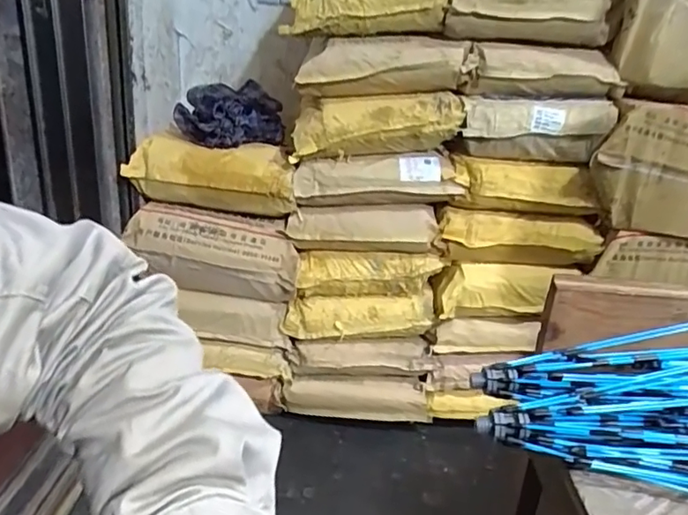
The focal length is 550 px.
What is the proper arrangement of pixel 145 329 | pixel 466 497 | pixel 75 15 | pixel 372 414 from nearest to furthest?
pixel 145 329, pixel 75 15, pixel 466 497, pixel 372 414

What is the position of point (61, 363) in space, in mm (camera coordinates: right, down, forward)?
(-144, 54, 282)

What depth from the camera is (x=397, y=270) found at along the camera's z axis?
1478 millimetres

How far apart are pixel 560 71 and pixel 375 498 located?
43.71 inches

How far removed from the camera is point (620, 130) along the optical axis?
129.7 cm

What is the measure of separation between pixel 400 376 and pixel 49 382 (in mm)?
1329

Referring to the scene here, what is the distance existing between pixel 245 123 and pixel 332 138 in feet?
0.831

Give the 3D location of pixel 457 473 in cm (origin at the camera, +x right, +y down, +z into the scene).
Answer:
(29.0, 55.2, 142.0)

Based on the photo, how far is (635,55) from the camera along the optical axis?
127.3 centimetres

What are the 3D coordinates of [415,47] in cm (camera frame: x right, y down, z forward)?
(16.7, -49.5, 130.6)

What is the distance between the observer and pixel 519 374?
1.514ft

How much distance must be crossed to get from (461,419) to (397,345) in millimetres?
288

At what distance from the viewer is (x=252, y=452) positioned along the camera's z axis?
0.260 metres

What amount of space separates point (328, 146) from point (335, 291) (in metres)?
0.396

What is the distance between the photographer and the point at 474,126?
1.315 m

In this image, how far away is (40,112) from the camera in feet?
4.277

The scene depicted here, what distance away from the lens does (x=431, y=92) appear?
1.367m

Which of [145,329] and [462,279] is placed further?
[462,279]

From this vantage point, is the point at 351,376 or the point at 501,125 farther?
the point at 351,376

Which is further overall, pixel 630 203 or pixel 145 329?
pixel 630 203

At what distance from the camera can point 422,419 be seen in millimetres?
1525

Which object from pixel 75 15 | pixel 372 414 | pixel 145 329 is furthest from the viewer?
pixel 372 414

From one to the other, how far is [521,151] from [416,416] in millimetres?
756
